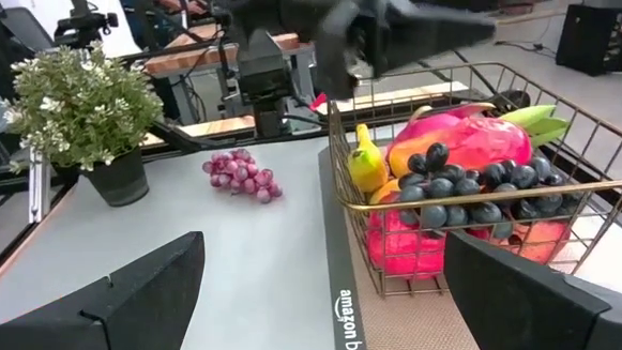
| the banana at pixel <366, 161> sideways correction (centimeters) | right 5.6 |
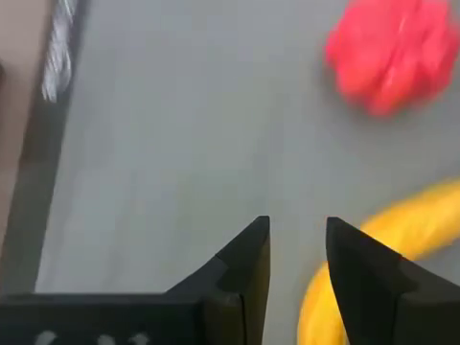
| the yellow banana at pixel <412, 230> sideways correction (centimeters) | right 7.5 |
